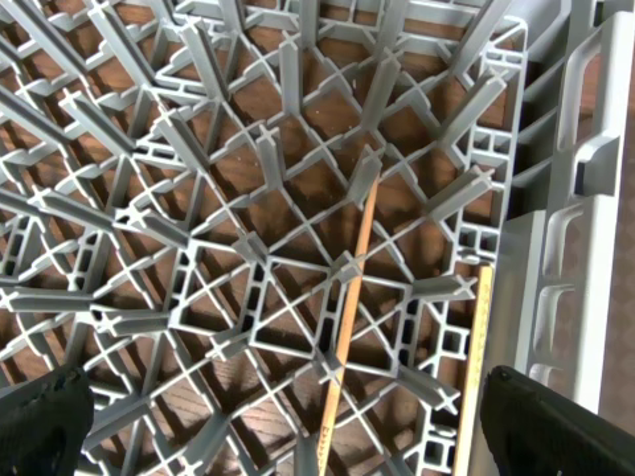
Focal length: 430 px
Q: Is the point at <598, 224> or is the point at <228, 267> the farther one from the camera?
A: That's the point at <228, 267>.
Q: The point at <352, 402> nearer to the lens than the point at <438, 57>?
A: Yep.
Q: Which is further into the scene, the point at <580, 335> or the point at <312, 74>?
A: Probably the point at <312, 74>.
Q: Is the point at <388, 221> nearer than 22 inches to the camera or not?
A: Yep.
